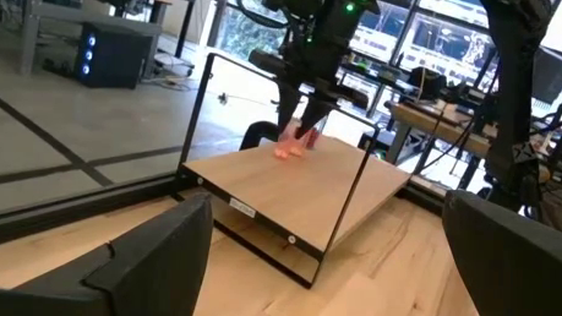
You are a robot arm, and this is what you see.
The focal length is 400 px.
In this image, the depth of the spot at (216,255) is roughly 40.8 centimetres.
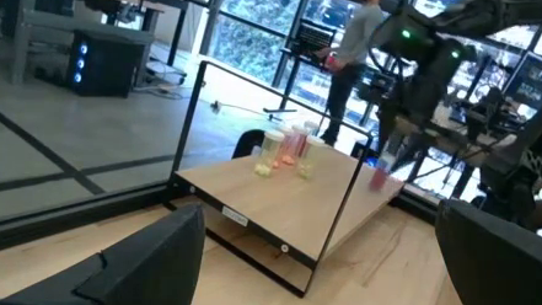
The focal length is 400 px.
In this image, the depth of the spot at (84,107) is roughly 270.9 centimetres.
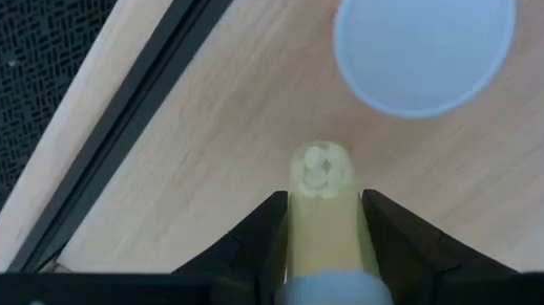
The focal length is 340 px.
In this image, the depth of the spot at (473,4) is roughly 4.6 centimetres.
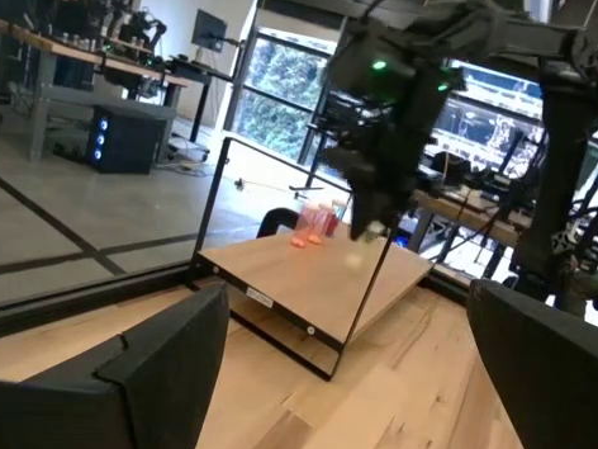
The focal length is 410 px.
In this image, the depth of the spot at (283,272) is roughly 50.8 centimetres.
